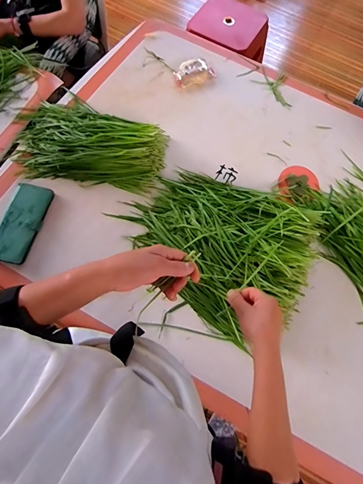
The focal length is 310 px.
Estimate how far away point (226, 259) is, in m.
0.58
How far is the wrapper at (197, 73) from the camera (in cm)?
82.5
